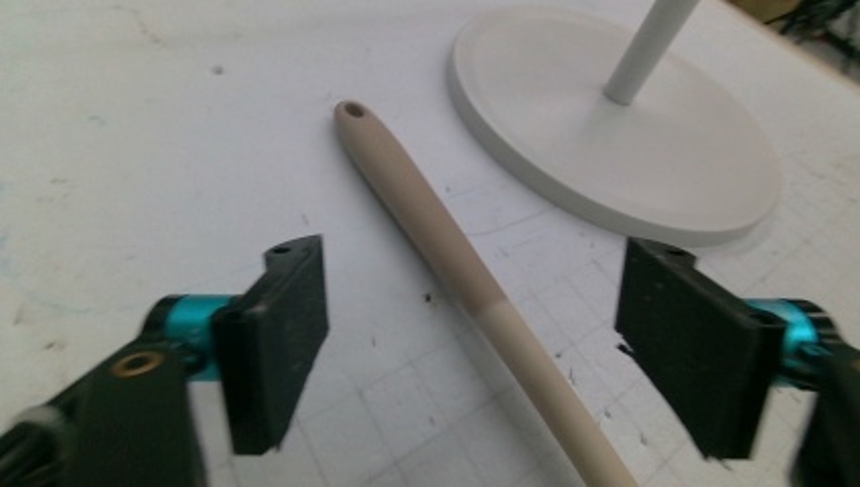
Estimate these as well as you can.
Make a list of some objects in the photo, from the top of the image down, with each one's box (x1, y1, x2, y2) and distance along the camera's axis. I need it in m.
1. white round stand: [448, 8, 781, 246]; 0.243 m
2. beige utensil handle: [335, 101, 635, 487]; 0.185 m

